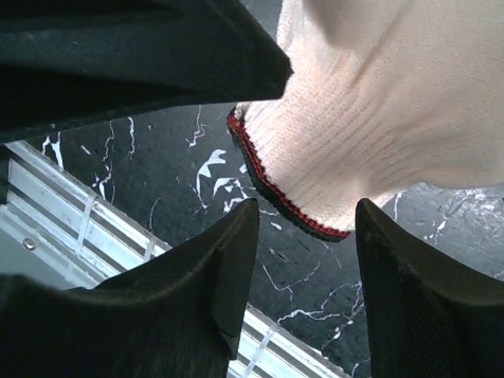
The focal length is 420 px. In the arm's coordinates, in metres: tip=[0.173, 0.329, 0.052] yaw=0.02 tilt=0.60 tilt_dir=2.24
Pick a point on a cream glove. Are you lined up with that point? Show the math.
Cream glove: pixel (446, 19)
Going straight down, the gripper lands at: (311, 203)
Gap right in the picture ≈ 0.039 m
Gap up in the picture ≈ 0.065 m
Picture right, in the arm's axes = (cos(yaw), sin(yaw)) = (cos(0.02), sin(0.02)) = (1.000, 0.020)
Picture up, in the arm's axes = (-sin(yaw), cos(yaw)) = (-0.020, 1.000)
Move = gap right · picture right + gap up · picture up = 0.039 · (1.000, 0.020) + 0.065 · (-0.020, 1.000) = (0.038, 0.066) m
New position = tip + move = (0.173, 0.329) + (0.038, 0.066) = (0.211, 0.395) m
Length of the move = √(0.038² + 0.066²) = 0.076 m
Lined up (within 0.02 m)? 0.076 ≥ 0.02, so no
